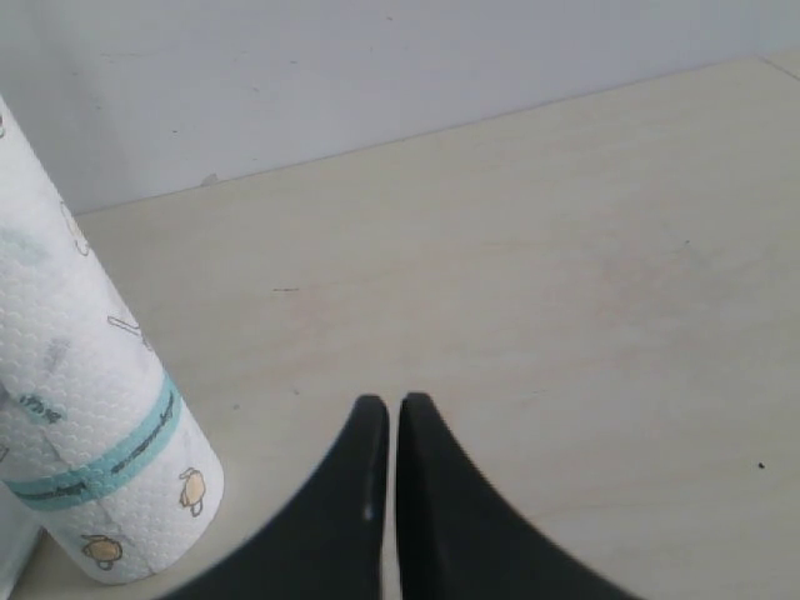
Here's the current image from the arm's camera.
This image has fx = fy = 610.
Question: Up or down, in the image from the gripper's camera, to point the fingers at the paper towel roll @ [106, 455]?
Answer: down

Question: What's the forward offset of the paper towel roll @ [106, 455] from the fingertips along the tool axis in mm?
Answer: 126 mm

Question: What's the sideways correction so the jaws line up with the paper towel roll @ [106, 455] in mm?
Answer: left: 124 mm

